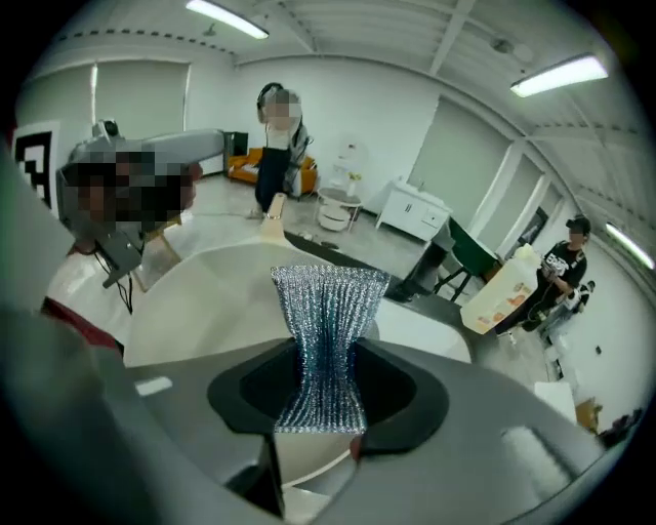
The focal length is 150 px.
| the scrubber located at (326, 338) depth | 8.8 centimeters |
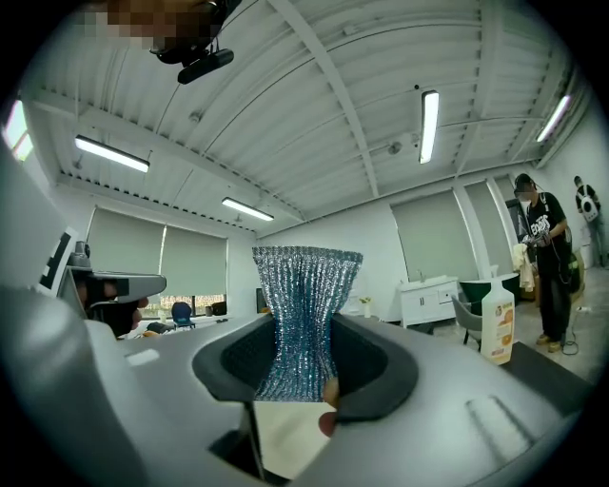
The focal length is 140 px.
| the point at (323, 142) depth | 165.4 centimeters |
